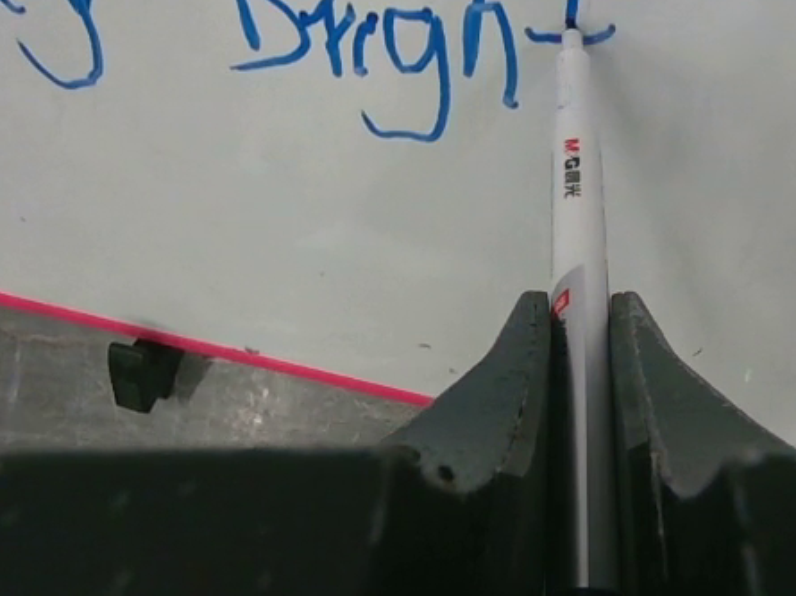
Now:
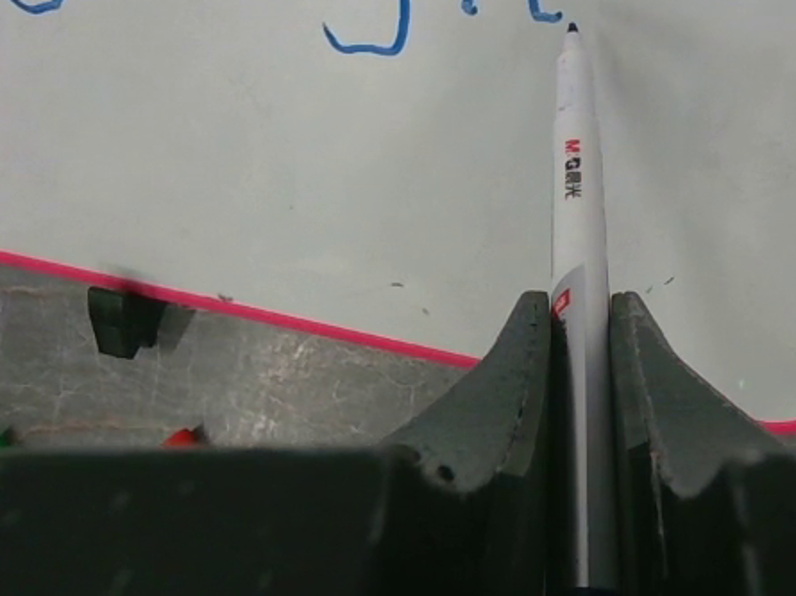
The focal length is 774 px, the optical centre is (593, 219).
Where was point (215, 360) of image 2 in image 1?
[233, 413]
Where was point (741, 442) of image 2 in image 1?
on the gripper
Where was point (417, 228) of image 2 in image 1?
[444, 299]
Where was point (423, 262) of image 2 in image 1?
[447, 331]
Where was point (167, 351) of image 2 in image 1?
[184, 402]
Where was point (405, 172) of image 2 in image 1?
[434, 249]
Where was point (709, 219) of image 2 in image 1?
[735, 302]
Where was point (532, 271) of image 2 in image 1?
hidden
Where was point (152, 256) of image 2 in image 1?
[175, 316]
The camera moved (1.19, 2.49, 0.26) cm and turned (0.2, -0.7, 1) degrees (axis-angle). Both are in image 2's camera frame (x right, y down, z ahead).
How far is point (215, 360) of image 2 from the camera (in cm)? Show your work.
Same point in image 1: (233, 413)
Lens distortion: small
Without the rotation = (233, 413) rotated by (-0.2, 0.7, -1) degrees = (248, 421)
Parallax in y = 421 - 360 = 61 px
Pixels from centre = 421 - 219 = 202 px
Depth = (focal length · move down - pixels from centre · move ahead) / parallax = (774 · 2.49 - 202 · 0.26) / 61 = (1927.26 - 52.52) / 61 = 1874.74 / 61 = 30.7 cm
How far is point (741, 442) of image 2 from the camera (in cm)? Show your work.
Same point in image 1: it moves with the camera, so can't triangulate
Estimated depth ≈ 7.8 cm
